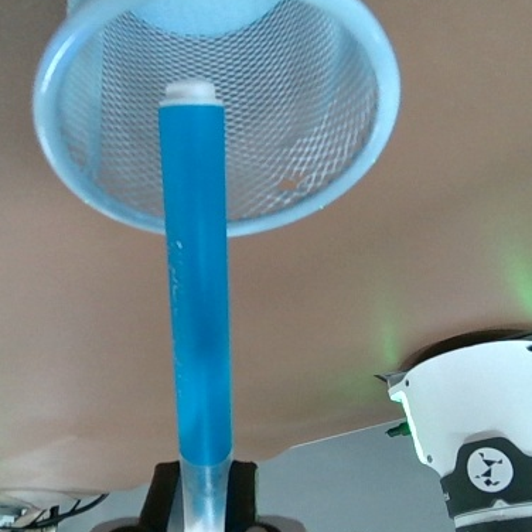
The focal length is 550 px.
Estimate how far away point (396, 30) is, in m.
0.225
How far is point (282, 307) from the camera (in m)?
0.436
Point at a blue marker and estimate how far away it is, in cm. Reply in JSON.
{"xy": [195, 290], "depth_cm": 13.3}
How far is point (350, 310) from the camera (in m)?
0.451
